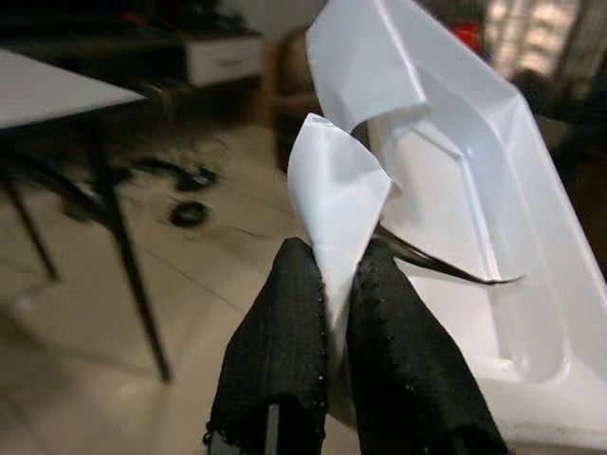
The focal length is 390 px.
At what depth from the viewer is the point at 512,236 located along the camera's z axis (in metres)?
0.178

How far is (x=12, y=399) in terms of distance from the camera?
35.71 inches

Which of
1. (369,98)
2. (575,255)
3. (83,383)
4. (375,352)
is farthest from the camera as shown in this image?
(83,383)

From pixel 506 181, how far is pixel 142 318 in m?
0.809

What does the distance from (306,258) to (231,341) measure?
0.021 meters

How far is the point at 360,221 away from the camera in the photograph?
0.085 meters

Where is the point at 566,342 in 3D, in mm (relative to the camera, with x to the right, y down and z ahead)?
(100, 45, 142)

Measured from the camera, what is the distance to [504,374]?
0.135 metres

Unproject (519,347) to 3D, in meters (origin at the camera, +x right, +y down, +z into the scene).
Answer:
(0.083, 0.047, 0.144)

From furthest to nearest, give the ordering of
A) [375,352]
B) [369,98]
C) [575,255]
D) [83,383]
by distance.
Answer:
[83,383] → [575,255] → [369,98] → [375,352]

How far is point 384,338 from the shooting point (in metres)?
0.061

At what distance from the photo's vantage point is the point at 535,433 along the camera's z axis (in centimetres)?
9.3

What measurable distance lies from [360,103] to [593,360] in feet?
0.403

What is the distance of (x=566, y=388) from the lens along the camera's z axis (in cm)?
12.5

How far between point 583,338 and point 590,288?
20mm

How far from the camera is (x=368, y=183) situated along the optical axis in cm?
9.2

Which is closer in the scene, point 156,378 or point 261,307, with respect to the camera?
point 261,307

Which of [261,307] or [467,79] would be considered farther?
[467,79]

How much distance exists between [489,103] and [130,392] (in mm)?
1009

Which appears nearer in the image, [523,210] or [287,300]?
[287,300]

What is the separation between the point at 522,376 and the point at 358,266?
0.102 metres

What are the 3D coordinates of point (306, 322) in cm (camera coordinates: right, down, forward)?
(0.1, 1.6, 6.1)

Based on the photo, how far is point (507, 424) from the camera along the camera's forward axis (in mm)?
91
